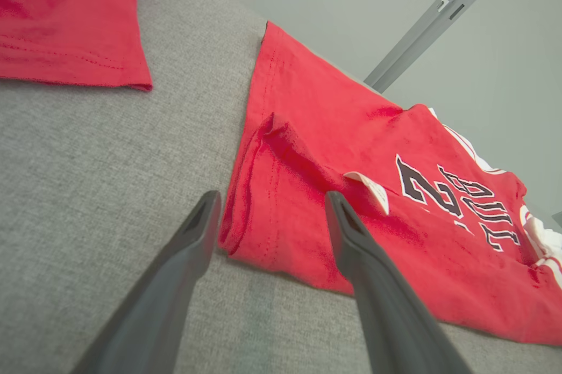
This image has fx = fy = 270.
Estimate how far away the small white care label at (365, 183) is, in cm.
17.1
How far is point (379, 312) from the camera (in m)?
0.066
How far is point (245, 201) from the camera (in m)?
0.134
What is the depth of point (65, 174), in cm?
10.6
